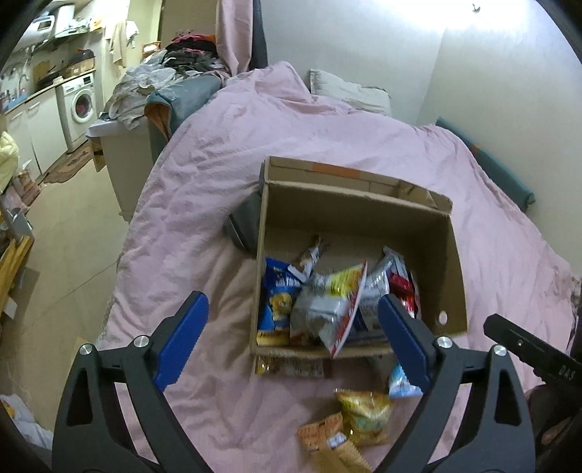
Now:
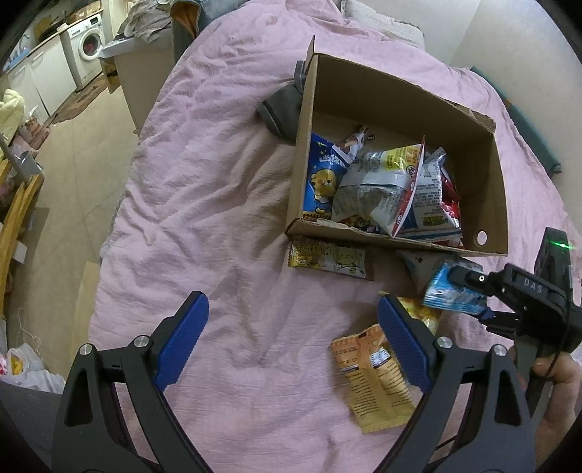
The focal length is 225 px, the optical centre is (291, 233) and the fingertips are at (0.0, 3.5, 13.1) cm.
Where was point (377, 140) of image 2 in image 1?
[332, 251]
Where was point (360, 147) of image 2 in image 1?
[314, 263]
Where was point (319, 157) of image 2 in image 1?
[276, 281]
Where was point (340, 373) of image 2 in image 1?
[306, 452]
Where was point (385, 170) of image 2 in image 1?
[329, 297]
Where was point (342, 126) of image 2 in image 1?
[298, 240]
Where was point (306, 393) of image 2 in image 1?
[276, 468]
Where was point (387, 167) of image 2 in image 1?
[331, 294]
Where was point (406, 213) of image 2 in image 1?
[345, 335]
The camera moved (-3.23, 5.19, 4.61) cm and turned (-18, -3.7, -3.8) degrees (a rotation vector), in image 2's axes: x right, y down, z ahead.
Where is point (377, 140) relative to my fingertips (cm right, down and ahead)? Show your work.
Same point in image 1: (332, 251)
Lens distortion: too large to triangulate
Depth by eye ~ 28.3 cm
Right of the camera ~ 12.2 cm
Down from the camera ~ -13.2 cm
Offset = (right, down, depth) - fingertips = (12.2, -13.2, 28.3) - (0.0, 3.5, 13.1) = (12.2, -16.7, 15.2) cm
If I closed now, would that point be between the fingertips? no
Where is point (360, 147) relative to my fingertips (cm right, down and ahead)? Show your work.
Same point in image 1: (314, 263)
Lens distortion: too large to triangulate
Depth by eye ~ 25.5 cm
Right of the camera ~ 8.5 cm
Down from the camera ~ -10.7 cm
Offset = (right, down, depth) - fingertips = (8.5, -10.7, 25.5) - (0.0, 3.5, 13.1) = (8.5, -14.2, 12.4) cm
If I closed now, would that point be between the fingertips? no
